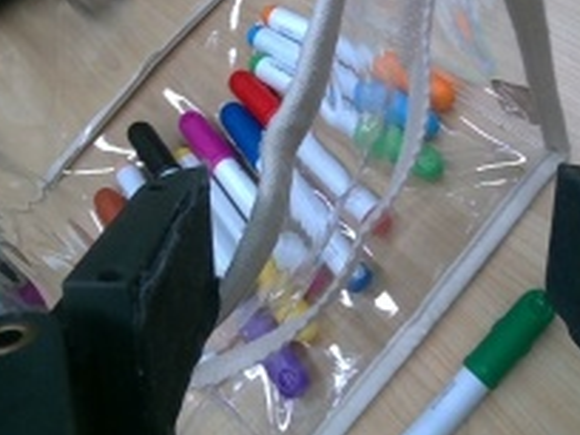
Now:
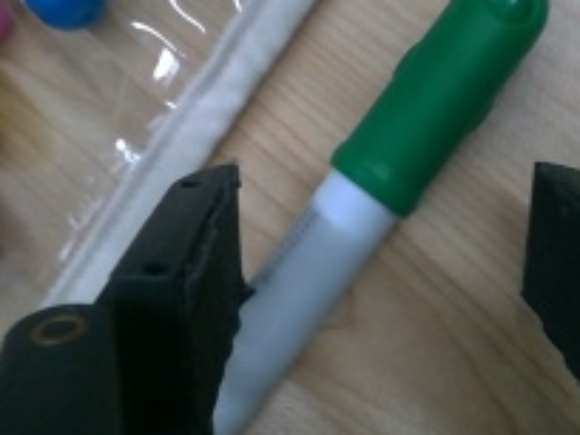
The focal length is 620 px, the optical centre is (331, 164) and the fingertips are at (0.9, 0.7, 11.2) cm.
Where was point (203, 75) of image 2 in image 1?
[411, 319]
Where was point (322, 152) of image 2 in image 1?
[460, 358]
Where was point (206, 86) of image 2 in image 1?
[412, 324]
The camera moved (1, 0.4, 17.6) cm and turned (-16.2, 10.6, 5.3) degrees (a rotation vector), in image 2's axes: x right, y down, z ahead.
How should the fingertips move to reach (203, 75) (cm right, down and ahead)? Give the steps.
In image 1: (411, 319)
Lens distortion: small
Corrected for the turn = (411, 319) rotated by (16.2, -10.6, -5.3) degrees = (300, 137)
Shift in x = 300 - 203 = 97 px
Pixels from centre = 300 - 331 = -31 px
Depth = (focal length * move right - pixels from centre * move ahead) / shift = (620 * 1 - (-31) * 17.6) / 97 = (620 - (-545.6)) / 97 = 1165.6 / 97 = 12.0 cm
Right of the camera = (x - centre x) * depth / focal length = (203 - 331) * 12.0 / 620 = -2.5 cm
Down from the camera = (y - centre y) * depth / focal length = (75 - 164) * 12.0 / 620 = -1.7 cm
Offset = (right, down, depth) - fingertips = (-2.5, -1.7, 12.0) - (0.9, 0.7, 11.2) = (-3.4, -2.4, 0.8) cm
Would the fingertips close on that exact spot? no
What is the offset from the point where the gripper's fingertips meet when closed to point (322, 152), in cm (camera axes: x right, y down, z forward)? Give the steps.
In image 1: (460, 358)
Lens distortion: small
Corrected for the turn = (460, 358) rotated by (16.2, -10.6, -5.3) degrees = (348, 168)
Shift in x = 348 - 322 = 26 px
Pixels from centre = 348 - 331 = 17 px
Depth = (focal length * move right - pixels from centre * move ahead) / shift = (620 * 1 - 17 * 17.6) / 26 = (620 - 299.2) / 26 = 320.8 / 26 = 12.3 cm
Right of the camera = (x - centre x) * depth / focal length = (322 - 331) * 12.3 / 620 = -0.2 cm
Down from the camera = (y - centre y) * depth / focal length = (152 - 164) * 12.3 / 620 = -0.2 cm
Offset = (right, down, depth) - fingertips = (-0.2, -0.2, 12.3) - (0.9, 0.7, 11.2) = (-1.1, -0.9, 1.1) cm
Would the fingertips close on that exact spot? maybe
